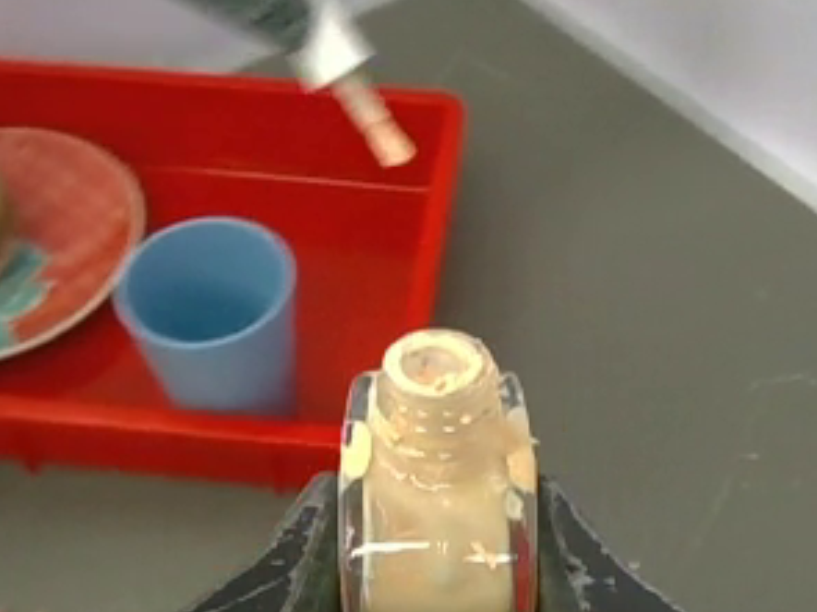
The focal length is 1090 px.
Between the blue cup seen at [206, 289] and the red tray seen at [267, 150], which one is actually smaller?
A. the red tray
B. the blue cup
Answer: B
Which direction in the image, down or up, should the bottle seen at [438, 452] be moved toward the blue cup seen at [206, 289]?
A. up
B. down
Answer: A
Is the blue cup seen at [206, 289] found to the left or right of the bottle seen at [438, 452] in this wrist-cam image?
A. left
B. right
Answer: A
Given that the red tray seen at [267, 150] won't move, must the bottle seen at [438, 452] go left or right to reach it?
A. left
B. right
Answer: A
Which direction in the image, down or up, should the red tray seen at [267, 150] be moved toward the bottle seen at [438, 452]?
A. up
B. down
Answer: B
